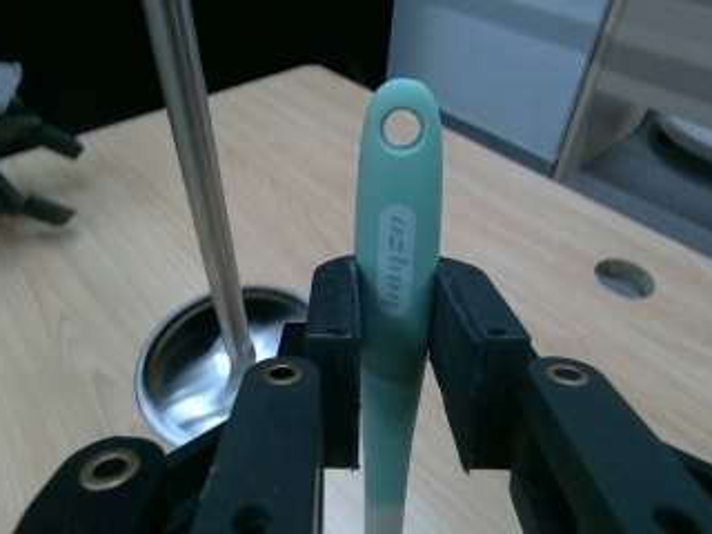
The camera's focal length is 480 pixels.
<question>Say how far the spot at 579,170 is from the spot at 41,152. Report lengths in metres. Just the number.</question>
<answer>1.583</answer>
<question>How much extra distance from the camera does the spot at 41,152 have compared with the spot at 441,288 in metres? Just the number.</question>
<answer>0.450</answer>
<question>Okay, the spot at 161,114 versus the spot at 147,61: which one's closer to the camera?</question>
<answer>spot at 161,114</answer>
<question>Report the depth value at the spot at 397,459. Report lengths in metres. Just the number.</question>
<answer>0.132</answer>
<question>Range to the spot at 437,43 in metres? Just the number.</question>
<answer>1.648</answer>
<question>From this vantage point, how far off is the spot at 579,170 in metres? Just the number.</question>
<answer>1.645</answer>
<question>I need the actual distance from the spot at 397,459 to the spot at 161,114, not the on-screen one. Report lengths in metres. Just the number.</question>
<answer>0.604</answer>
